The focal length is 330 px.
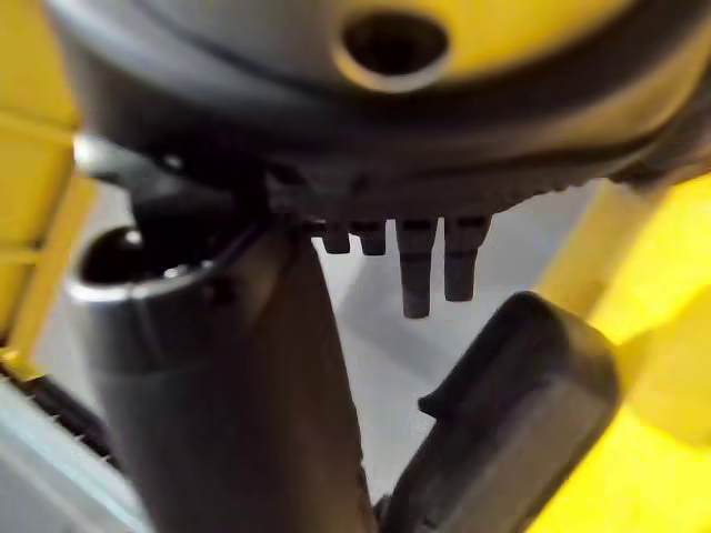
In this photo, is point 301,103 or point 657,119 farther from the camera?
point 657,119

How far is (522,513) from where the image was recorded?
0.169 metres

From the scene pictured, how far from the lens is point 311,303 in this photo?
63 mm

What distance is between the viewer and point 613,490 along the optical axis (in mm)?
138

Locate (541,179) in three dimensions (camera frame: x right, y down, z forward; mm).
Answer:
(33, -17, 63)

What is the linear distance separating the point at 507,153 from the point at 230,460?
0.233 ft

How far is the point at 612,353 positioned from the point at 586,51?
0.185m

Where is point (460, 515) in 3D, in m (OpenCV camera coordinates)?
(0.050, 0.125, 0.171)

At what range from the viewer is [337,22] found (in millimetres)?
45

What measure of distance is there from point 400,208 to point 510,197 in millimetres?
23

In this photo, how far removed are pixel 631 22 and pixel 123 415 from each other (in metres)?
0.090

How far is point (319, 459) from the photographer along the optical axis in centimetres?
7.5

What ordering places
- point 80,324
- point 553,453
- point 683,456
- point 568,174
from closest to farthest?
point 80,324 → point 568,174 → point 683,456 → point 553,453

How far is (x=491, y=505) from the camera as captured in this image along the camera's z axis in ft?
0.560

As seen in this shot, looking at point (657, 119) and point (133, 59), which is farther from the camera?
point (657, 119)

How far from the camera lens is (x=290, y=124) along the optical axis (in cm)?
5.1

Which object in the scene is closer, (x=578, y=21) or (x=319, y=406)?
(x=578, y=21)

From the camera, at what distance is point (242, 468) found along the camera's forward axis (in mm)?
62

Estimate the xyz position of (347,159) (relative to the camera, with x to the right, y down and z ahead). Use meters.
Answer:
(-0.002, -0.018, 0.055)

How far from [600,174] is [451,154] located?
3.9 centimetres

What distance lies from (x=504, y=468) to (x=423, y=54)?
191 millimetres

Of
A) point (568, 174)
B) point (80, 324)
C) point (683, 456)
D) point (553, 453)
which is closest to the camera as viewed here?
point (80, 324)

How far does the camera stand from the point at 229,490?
0.062 meters
